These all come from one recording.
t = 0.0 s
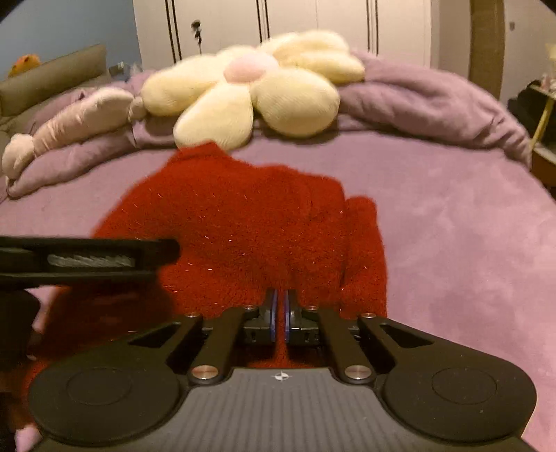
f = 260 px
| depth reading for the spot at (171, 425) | 4 centimeters |
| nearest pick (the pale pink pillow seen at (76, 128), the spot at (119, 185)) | the spot at (119, 185) |
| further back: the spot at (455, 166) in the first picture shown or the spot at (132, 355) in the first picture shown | the spot at (455, 166) in the first picture shown |
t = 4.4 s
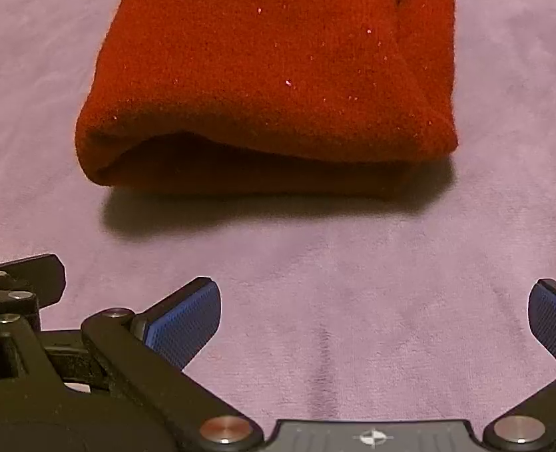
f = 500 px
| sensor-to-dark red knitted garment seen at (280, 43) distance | 26 centimeters |
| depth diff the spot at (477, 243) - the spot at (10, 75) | -16 centimeters |
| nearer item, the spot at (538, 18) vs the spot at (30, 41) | the spot at (538, 18) |
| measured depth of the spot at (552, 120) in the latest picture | 28 centimeters |
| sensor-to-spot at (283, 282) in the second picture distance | 27 centimeters |
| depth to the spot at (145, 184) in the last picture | 29 centimeters |
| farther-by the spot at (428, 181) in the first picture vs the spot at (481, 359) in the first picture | 27 centimeters |
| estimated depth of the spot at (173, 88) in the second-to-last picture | 46 centimeters |
